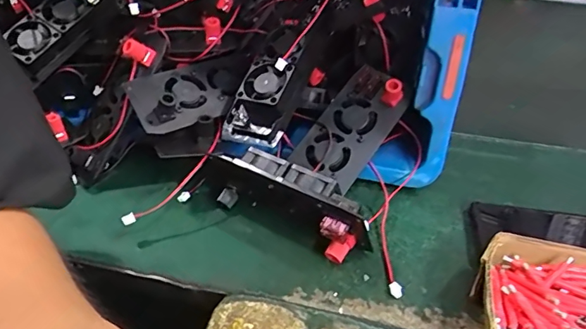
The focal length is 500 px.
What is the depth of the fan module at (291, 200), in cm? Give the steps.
Endpoints: (204, 166), (368, 236)
True size ≈ 13.4 cm
Size in the image = √((368 − 204)² + (236 − 166)²) = 178 px
Distance from the camera = focal length × true size / size in the image = 500 × 13.4 / 178 = 37.6 cm
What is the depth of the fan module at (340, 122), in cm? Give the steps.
Endpoints: (389, 75), (318, 172)
True size ≈ 10.4 cm
Size in the image = √((389 − 318)² + (172 − 75)²) = 120 px
Distance from the camera = focal length × true size / size in the image = 500 × 10.4 / 120 = 43.3 cm
